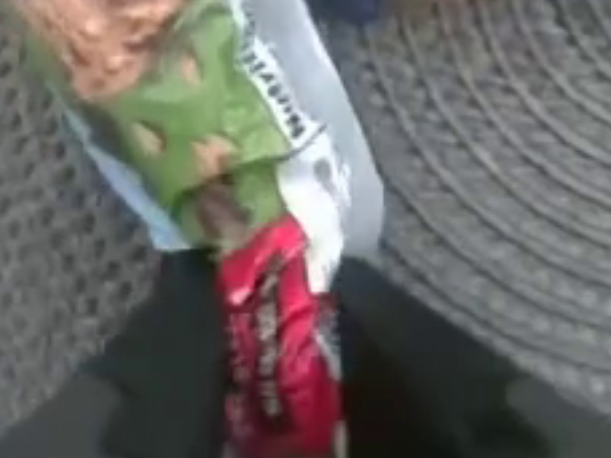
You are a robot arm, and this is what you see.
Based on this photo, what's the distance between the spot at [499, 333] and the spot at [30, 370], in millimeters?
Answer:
66
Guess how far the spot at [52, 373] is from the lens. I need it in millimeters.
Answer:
121
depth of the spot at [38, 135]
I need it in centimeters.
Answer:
11.8
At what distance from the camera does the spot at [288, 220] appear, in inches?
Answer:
3.6
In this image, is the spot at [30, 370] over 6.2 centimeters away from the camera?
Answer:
yes
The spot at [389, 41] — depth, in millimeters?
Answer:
122
